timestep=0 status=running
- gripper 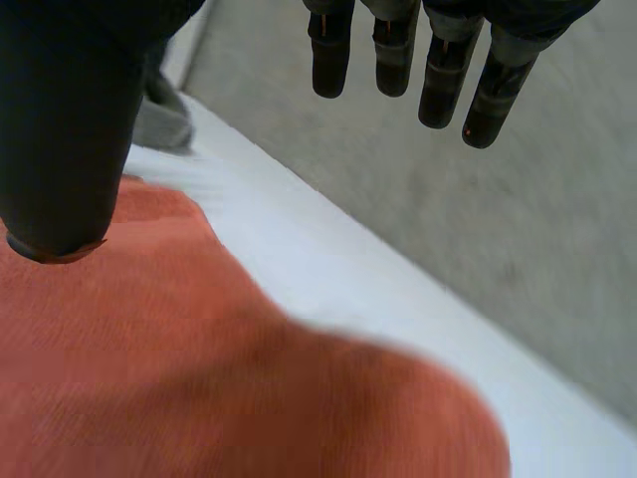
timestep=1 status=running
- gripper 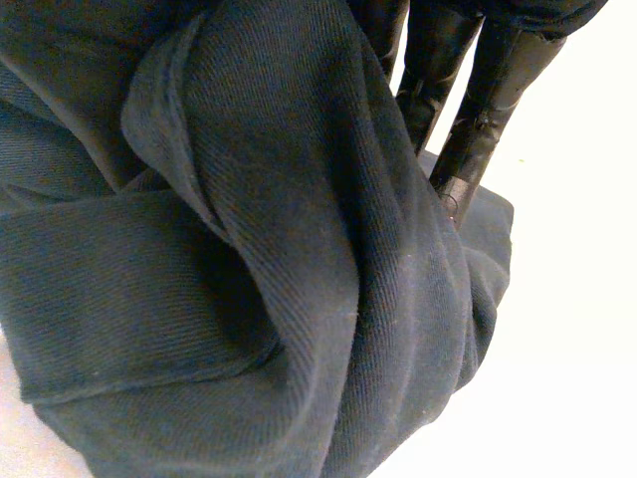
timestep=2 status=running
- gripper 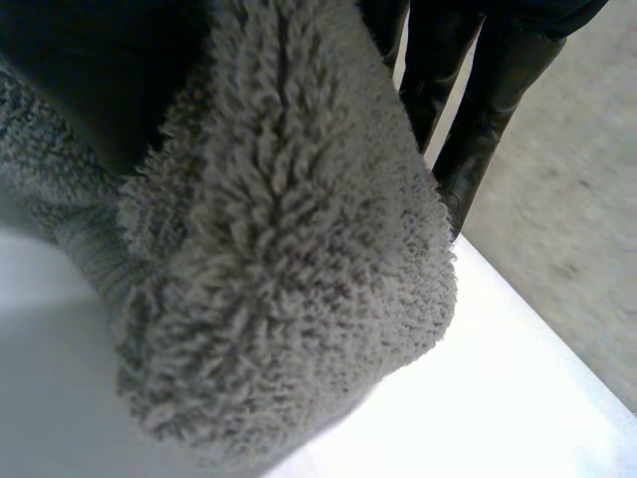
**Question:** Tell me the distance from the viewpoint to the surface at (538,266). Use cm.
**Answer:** Its depth is about 56.4 centimetres.

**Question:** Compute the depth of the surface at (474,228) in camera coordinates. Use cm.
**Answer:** Its depth is about 61.2 centimetres.

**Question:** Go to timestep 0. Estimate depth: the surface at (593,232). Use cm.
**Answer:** It's 48.2 centimetres away.

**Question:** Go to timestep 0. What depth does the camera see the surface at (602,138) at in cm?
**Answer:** 47.2 centimetres from the camera.

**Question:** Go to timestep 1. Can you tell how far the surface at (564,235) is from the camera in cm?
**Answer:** 52.8 centimetres, roughly.

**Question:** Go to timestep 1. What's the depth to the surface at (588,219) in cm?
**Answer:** Roughly 51.5 centimetres.

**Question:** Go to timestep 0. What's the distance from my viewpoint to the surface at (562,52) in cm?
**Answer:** Around 48.9 centimetres.

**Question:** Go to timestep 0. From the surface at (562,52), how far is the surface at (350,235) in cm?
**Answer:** Looks like 36.0 centimetres.

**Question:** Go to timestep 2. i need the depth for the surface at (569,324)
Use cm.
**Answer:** Depth: 54.4 centimetres.

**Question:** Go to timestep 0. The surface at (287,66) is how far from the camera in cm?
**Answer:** Roughly 73.3 centimetres.

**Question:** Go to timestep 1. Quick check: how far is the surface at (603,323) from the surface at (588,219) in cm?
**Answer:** Around 13.9 centimetres, point to point.

